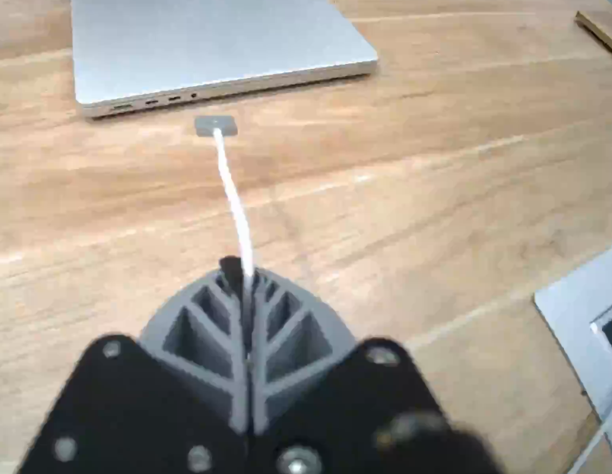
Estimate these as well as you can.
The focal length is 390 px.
Operator: Checking: how far is the port at pixel x=121, y=107 from my camera right now?
(A) 2.9 inches
(B) 5.0 inches
(C) 8.6 inches
(D) 1.7 inches
Robot: (C)
Operator: What's the spatial distance between the point at x=179, y=231 and the point at x=531, y=164?
(A) 9.7 inches
(B) 17.1 inches
Robot: (A)
Operator: distance from the point at x=594, y=128 to the point at x=60, y=262?
(A) 5.2 inches
(B) 28.7 inches
(C) 9.2 inches
(D) 16.3 inches
Robot: (D)
Operator: Can you tell me which is farther away, the point at x=531, y=164 or the point at x=594, y=128?
(A) the point at x=594, y=128
(B) the point at x=531, y=164
Robot: (A)
Operator: how far away is the point at x=528, y=155 from the camera in this shot
(A) 11.1 inches
(B) 5.2 inches
Robot: (A)
Operator: Please report the distance between the lens and the point at x=608, y=122.
(A) 8.9 inches
(B) 13.0 inches
(C) 6.1 inches
Robot: (B)
Operator: Distance between the port at pixel x=121, y=107 and the point at x=608, y=122 please
(A) 16.1 inches
(B) 8.4 inches
(C) 4.4 inches
(D) 30.8 inches
Robot: (A)
